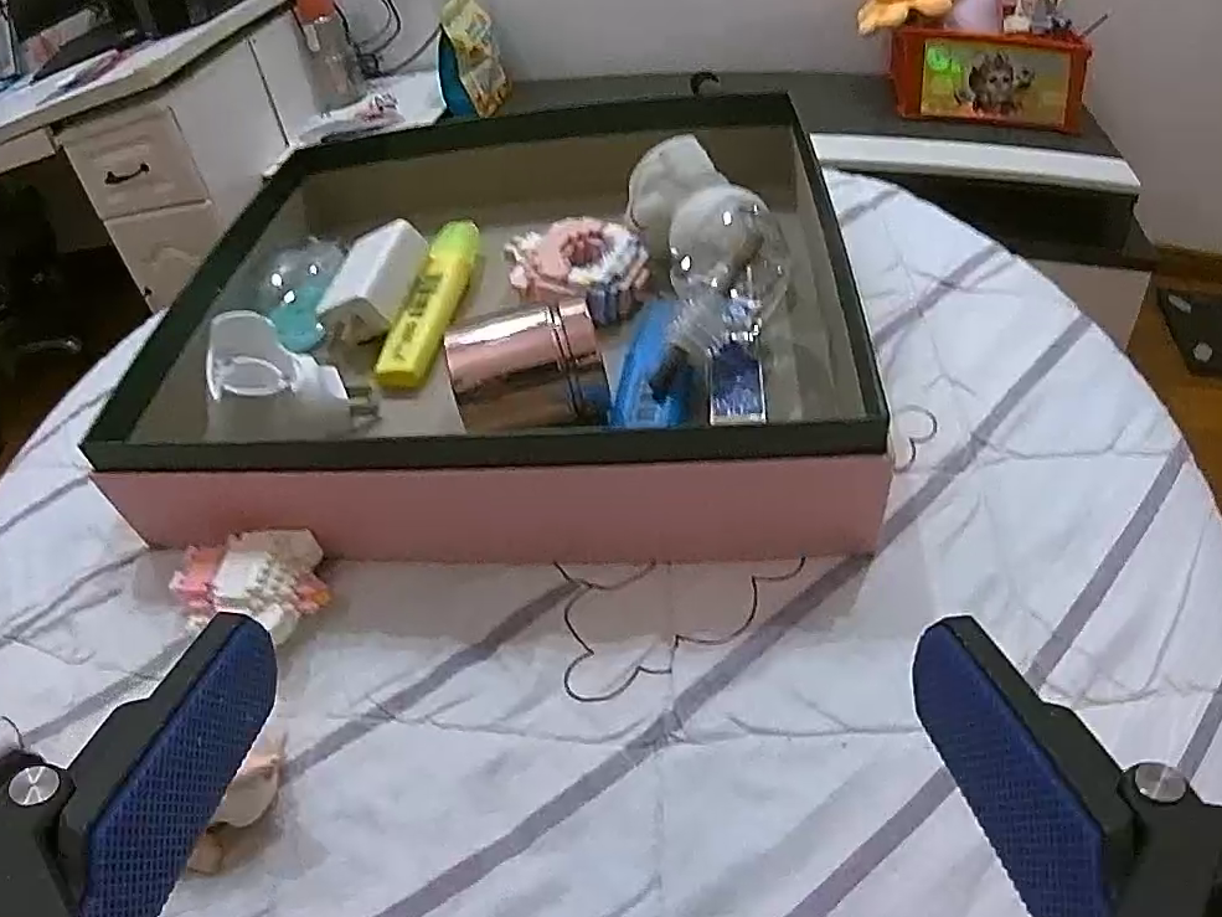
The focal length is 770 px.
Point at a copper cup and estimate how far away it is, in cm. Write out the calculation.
Position in the image: (531, 365)
Opposite edges: (452, 382), (601, 358)
Size in the image = √((601 − 452)² + (382 − 358)²) = 151 px
True size ≈ 5.1 cm
Depth = focal length × true size / size in the image = 770 × 5.1 / 151 = 26.0 cm
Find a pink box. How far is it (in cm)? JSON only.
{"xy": [800, 483], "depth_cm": 20.9}
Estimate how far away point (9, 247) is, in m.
1.467
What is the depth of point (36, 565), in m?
0.273
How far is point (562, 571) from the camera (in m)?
0.244
